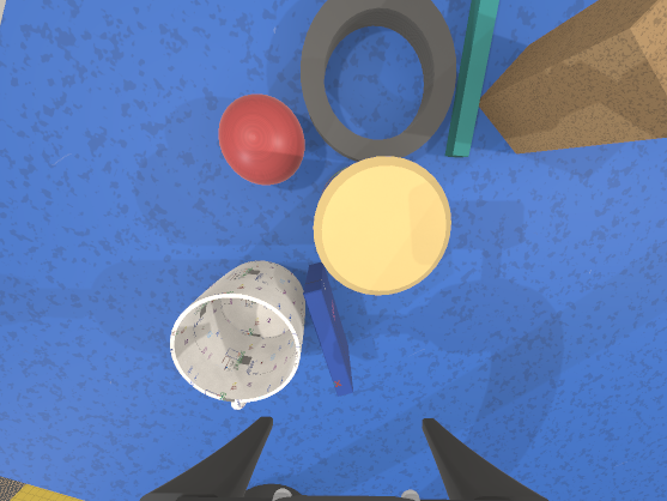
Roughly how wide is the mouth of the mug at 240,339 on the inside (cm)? 7.8
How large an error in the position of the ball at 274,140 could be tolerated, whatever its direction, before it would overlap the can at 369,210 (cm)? 2.2
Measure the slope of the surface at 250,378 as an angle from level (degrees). 90
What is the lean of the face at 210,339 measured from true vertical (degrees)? 2
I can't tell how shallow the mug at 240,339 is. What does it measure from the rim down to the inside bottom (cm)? 8.0
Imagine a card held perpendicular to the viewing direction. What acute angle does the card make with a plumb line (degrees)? 76
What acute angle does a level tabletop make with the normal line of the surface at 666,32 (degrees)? 90
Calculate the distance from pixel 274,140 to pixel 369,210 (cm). 9.1
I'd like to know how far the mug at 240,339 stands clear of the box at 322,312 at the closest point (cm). 0.9
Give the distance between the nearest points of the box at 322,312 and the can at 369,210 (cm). 2.5
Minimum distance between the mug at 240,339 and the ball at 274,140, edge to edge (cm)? 6.4
